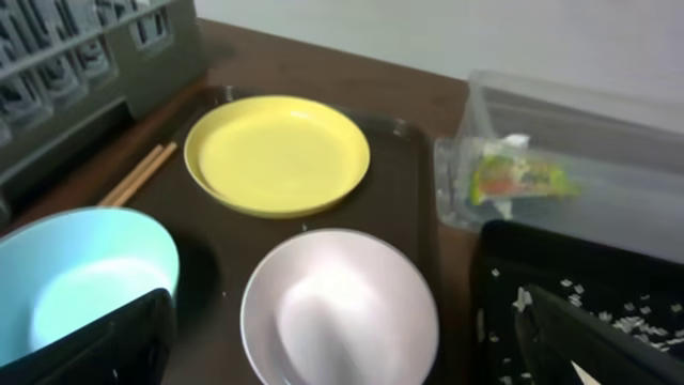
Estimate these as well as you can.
Figure out whether pixel 503,45 or pixel 601,136 is nearer the camera. Answer in a sentence.
I'd say pixel 601,136.
Please report the distance between the lens and pixel 591,18. I need it in m. Tell me briefly.
Maybe 0.468 metres.
How far from the camera would you say pixel 583,324 is? I need it in m. Tell me briefly.
About 0.070 metres from the camera.
